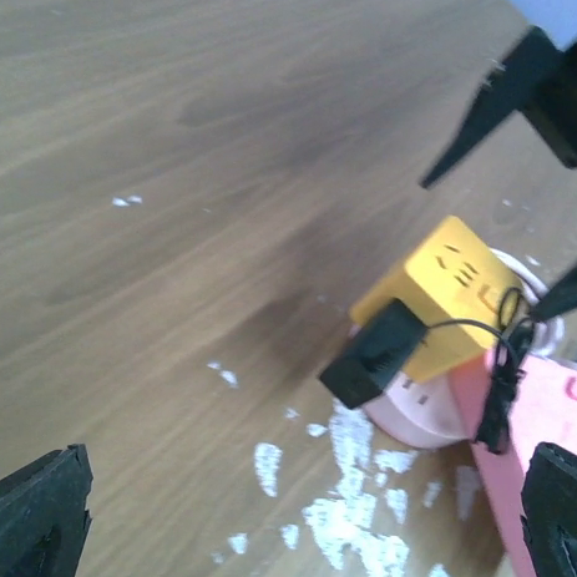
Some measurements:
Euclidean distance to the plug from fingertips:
5.5 inches
